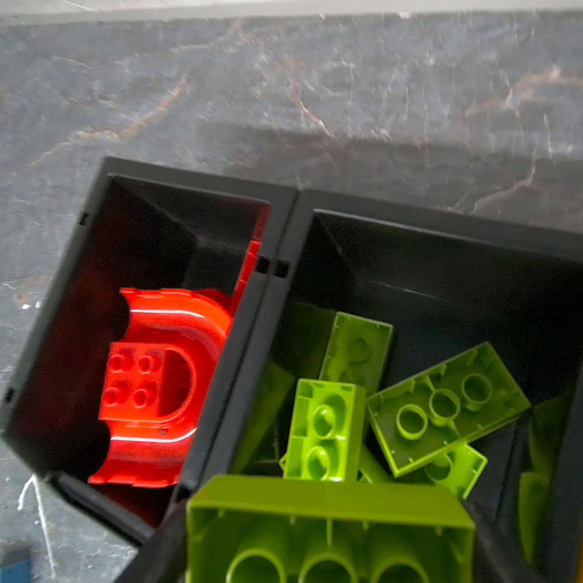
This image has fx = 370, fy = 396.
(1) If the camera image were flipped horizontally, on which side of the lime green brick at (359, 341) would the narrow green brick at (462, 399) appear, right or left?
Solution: left
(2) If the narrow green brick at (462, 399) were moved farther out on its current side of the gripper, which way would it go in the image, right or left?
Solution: right
